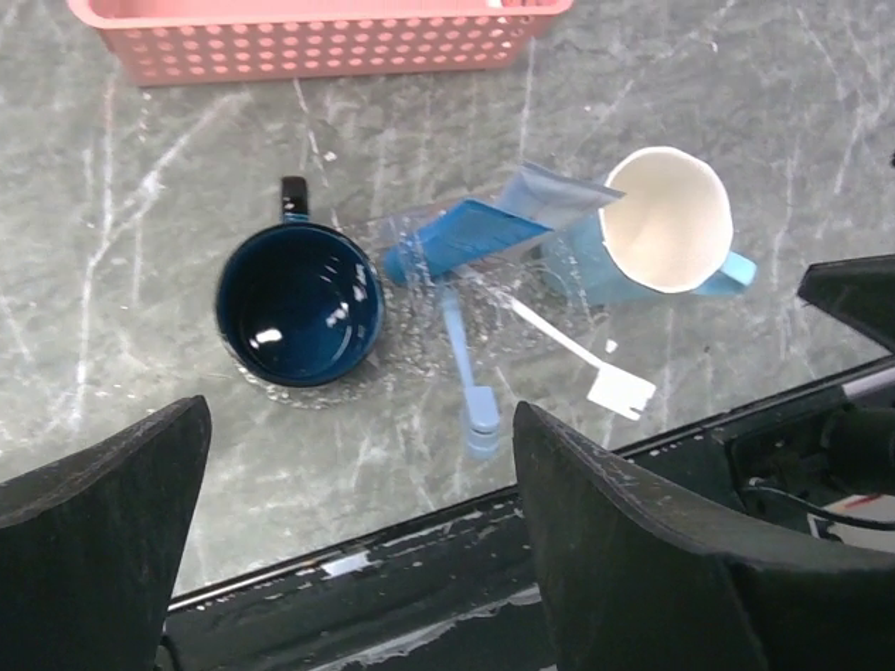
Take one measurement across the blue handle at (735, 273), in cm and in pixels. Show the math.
Actual span ≈ 2.9 cm
Edge pixels: (715, 295), (749, 259)
Span in the image = sqrt((749 - 715)^2 + (295 - 259)^2) = 50 px
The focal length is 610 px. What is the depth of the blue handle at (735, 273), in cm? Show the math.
Depth = focal length * actual span / span in the image = 610 * 2.9 / 50 = 35.4 cm
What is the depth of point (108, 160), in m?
0.40
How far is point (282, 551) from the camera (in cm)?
39.7
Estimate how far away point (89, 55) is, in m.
0.40
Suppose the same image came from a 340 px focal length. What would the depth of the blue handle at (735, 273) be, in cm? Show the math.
Depth = focal length * actual span / span in the image = 340 * 2.9 / 50 = 19.7 cm
